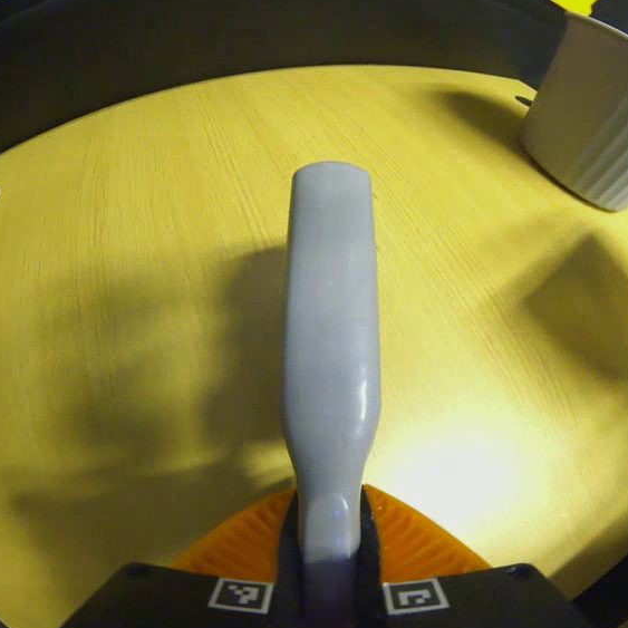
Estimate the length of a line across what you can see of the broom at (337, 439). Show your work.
Real span ≈ 2.6 cm
Endpoints: (286, 438), (373, 440)
Apparent span = sqrt((373 - 286)^2 + (440 - 438)^2) = 87 px
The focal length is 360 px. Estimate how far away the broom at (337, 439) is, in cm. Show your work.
Distance from the camera = focal length * real span / apparent span = 360 * 2.6 / 87 = 10.8 cm
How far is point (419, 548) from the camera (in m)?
0.090
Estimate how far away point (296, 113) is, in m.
0.283
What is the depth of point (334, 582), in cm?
8.1
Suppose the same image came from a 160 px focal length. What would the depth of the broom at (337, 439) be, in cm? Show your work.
Distance from the camera = focal length * real span / apparent span = 160 * 2.6 / 87 = 4.8 cm
